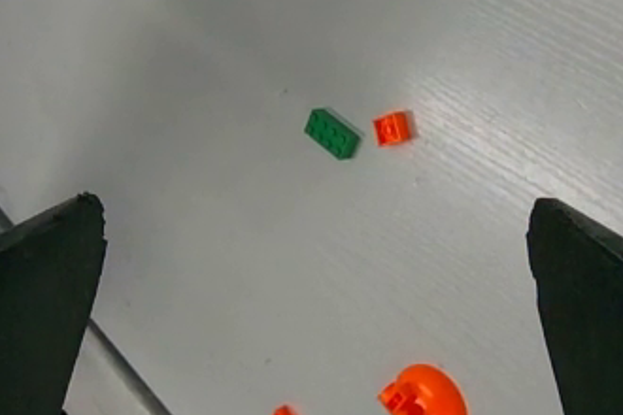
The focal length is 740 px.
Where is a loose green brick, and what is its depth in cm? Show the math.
Pixel: (331, 131)
Edge pixels: (310, 115), (356, 152)
Size in pixels = sqrt((356 - 310)^2 + (152 - 115)^2) = 59 px
True size ≈ 3.6 cm
Depth = focal length * true size / size in pixels = 740 * 3.6 / 59 = 45.2 cm
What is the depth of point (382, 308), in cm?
42.1
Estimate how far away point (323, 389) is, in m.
0.456
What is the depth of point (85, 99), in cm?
61.1
